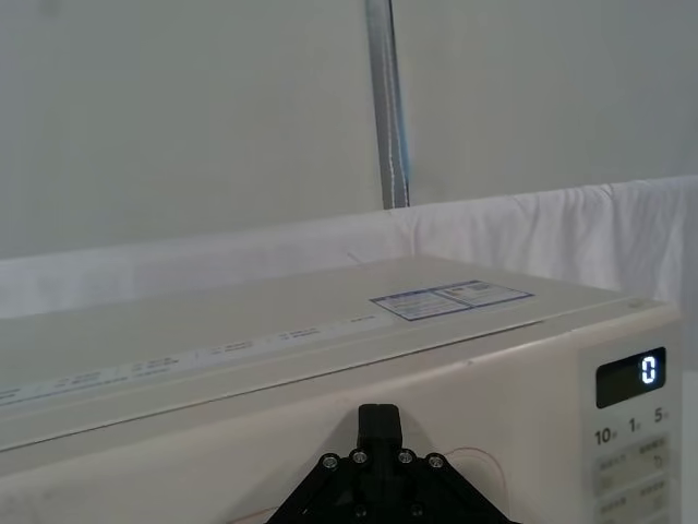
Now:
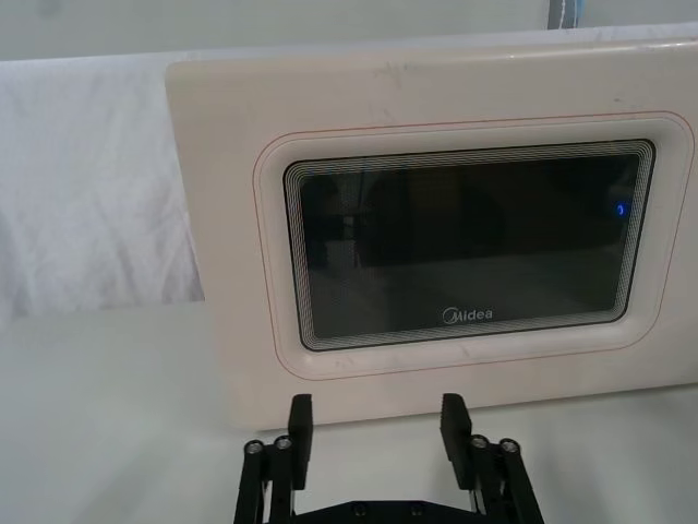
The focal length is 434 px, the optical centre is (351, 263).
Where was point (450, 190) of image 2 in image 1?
out of view
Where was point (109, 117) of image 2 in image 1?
out of view
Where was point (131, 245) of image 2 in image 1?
out of view
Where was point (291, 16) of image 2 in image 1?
[104, 192]
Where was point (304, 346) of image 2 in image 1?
out of view
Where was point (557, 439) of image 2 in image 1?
out of view
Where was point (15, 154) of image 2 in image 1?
out of view
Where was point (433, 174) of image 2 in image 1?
out of view
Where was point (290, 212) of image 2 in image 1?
out of view
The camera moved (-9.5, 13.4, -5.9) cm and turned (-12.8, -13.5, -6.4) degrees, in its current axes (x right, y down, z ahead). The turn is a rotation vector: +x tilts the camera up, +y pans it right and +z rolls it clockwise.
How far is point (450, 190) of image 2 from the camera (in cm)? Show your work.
In image 1: out of view, so can't triangulate
Estimated depth ≈ 25.7 cm
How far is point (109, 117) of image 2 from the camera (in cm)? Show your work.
In image 1: out of view, so can't triangulate
Estimated depth ≈ 53.7 cm
